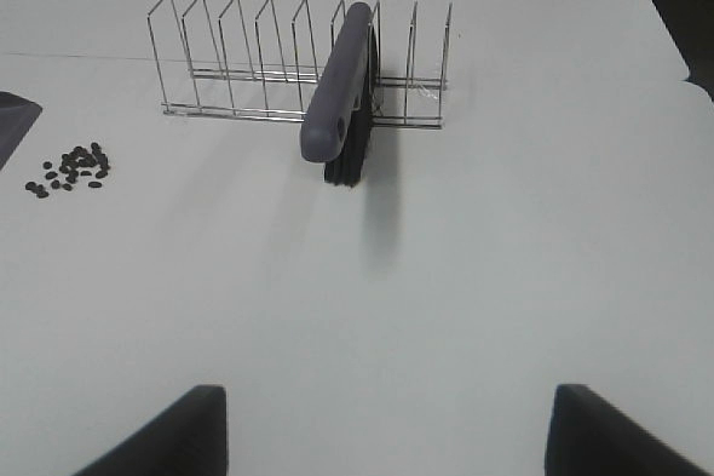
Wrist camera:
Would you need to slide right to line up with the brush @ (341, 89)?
nope

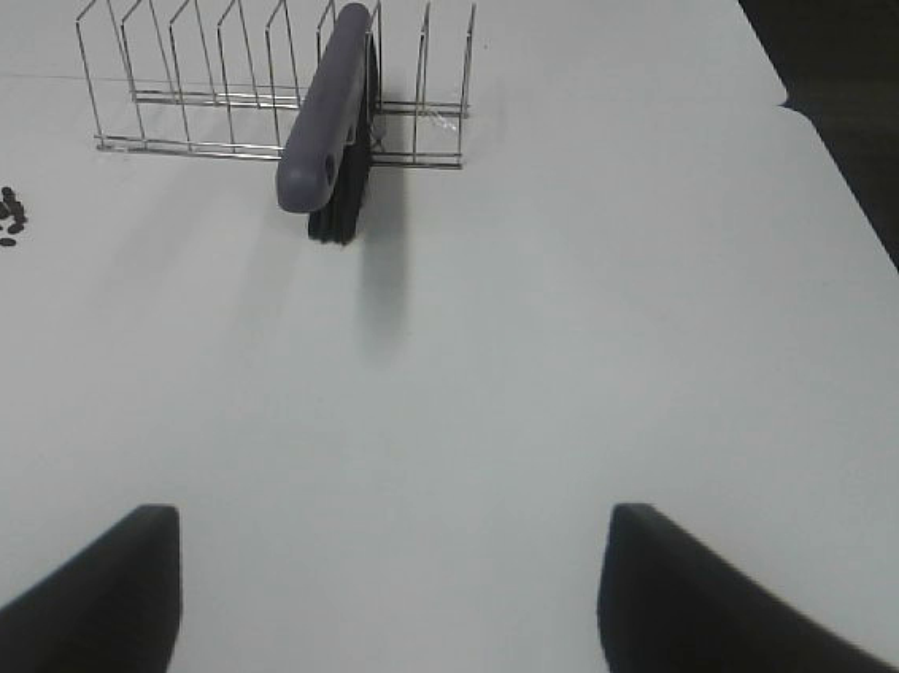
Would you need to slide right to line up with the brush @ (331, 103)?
nope

